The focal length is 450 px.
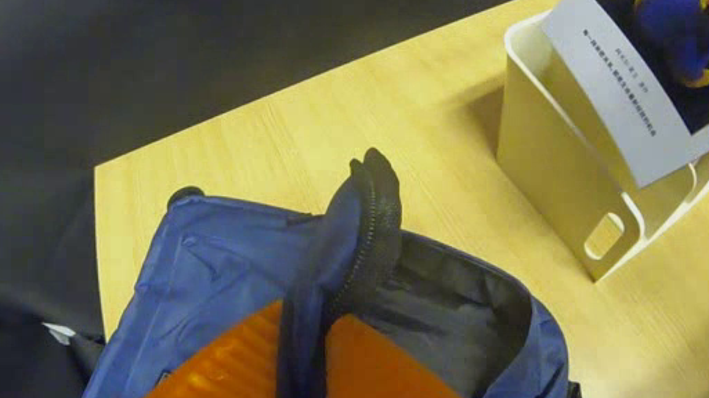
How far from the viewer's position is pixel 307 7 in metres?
0.502

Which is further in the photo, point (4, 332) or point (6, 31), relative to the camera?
point (4, 332)

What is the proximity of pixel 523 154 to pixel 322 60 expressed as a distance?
32.4cm

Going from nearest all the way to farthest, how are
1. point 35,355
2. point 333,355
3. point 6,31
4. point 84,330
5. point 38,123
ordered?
1. point 333,355
2. point 6,31
3. point 38,123
4. point 35,355
5. point 84,330

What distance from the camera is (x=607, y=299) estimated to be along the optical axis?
16.26 inches

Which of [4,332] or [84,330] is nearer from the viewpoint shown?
[4,332]

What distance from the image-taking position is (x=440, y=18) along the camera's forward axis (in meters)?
0.630

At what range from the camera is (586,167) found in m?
0.357

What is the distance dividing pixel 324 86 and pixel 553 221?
388mm

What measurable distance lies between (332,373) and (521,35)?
39.7 cm

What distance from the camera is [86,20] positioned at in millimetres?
379

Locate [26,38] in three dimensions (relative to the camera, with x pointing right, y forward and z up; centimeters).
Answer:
(-36.0, 35.8, 19.0)

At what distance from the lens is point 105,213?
56.4cm

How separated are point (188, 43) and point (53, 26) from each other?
17.0 cm

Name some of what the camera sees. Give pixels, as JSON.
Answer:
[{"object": "worktop", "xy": [688, 310]}]

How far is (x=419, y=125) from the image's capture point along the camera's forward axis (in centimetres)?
57.6

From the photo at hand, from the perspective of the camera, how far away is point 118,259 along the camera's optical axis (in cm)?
52.1

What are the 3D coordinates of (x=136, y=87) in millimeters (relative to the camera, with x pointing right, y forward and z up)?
(-281, 502, 157)
